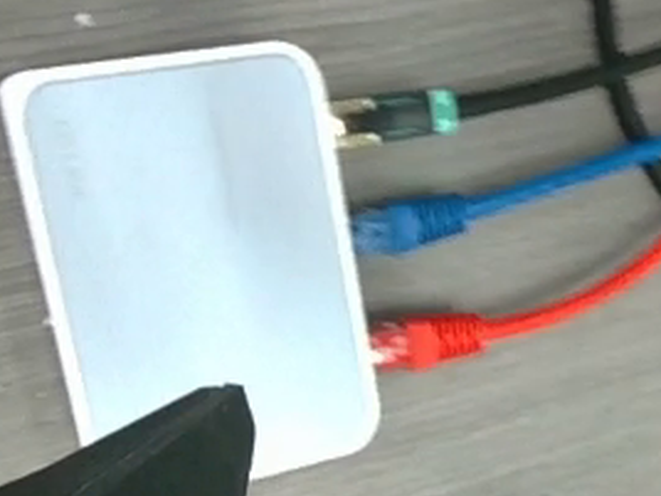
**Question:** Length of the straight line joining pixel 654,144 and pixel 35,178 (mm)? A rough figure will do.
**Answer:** About 162 millimeters apart.

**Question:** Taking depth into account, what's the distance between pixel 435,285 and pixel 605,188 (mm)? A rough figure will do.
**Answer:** Somewhere around 59 millimeters.

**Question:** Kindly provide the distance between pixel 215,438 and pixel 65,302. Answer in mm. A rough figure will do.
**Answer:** I'd say 127 millimeters.

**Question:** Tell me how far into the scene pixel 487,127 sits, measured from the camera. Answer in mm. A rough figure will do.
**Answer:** Approximately 298 millimeters.

